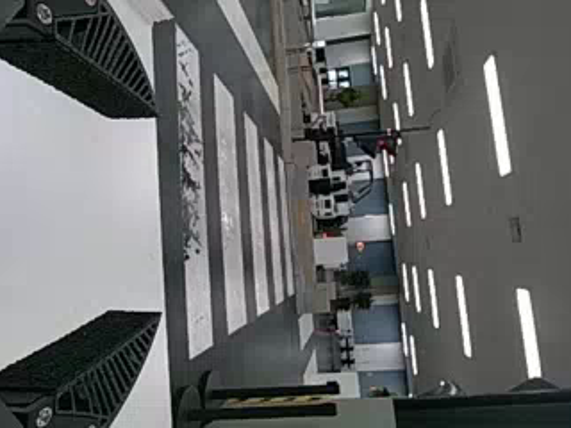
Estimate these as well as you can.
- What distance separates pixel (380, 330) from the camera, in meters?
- Approximately 13.936 meters
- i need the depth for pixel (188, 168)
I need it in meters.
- Approximately 2.703 meters
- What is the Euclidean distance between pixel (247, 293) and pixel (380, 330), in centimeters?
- Approximately 1139.9 centimeters
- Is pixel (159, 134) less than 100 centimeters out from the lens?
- No
